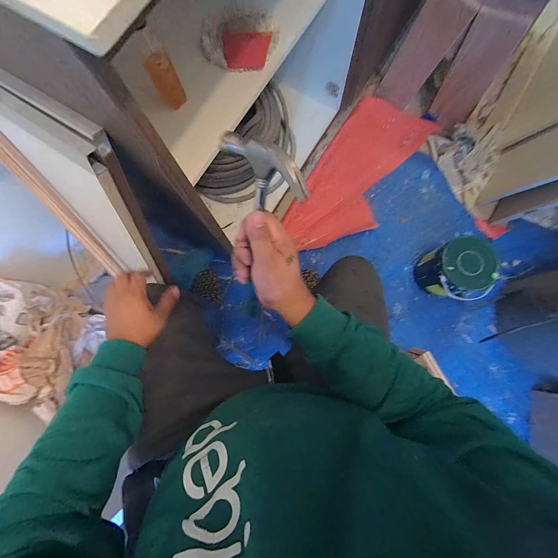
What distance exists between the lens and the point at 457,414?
308 millimetres

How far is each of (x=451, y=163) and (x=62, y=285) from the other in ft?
5.074

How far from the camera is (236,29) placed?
0.651 meters

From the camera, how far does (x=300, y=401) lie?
0.354 m

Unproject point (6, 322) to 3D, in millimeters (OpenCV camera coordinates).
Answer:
(-754, 119, 773)

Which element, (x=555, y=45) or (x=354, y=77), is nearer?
(x=354, y=77)

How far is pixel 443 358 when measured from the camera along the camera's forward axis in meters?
1.036

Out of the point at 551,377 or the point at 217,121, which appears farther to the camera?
the point at 551,377

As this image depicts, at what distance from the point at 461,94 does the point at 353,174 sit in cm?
45.3

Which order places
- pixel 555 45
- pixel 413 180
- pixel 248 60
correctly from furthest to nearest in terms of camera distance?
pixel 555 45 > pixel 413 180 > pixel 248 60

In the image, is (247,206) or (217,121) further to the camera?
(247,206)

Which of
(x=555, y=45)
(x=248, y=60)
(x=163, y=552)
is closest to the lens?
(x=163, y=552)

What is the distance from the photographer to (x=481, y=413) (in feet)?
1.024

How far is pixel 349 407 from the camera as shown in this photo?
12.63 inches

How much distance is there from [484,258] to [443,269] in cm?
11.7

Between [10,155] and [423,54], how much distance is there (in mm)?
1278

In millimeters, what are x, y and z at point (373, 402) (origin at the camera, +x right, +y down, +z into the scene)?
(108, 141, 319)

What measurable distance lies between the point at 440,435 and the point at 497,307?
84.3cm

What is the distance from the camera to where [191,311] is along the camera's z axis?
0.518 metres

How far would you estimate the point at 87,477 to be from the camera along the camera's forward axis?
0.298 m

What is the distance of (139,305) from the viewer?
1.432 feet

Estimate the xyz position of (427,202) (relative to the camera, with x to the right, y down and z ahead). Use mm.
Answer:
(578, -298, 1087)

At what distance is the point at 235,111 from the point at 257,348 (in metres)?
0.748
